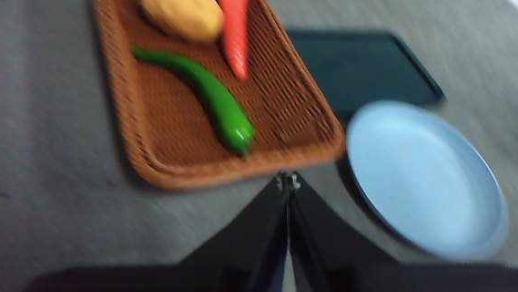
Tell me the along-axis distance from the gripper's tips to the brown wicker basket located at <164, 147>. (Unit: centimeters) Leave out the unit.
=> 22.0
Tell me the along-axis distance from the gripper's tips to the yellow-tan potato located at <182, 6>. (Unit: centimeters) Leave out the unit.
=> 32.9
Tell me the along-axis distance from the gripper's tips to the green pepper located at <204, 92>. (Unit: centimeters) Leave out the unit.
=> 27.1
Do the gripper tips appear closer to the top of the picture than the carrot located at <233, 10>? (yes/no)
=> No.
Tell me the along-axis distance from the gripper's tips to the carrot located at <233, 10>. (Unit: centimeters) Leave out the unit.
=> 36.6
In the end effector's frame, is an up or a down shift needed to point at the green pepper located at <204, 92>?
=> down
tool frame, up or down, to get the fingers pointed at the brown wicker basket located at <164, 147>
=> down
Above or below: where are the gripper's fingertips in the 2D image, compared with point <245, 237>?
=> Above.
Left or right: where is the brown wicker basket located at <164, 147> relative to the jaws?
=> left
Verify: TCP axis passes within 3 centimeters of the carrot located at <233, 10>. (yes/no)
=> No.
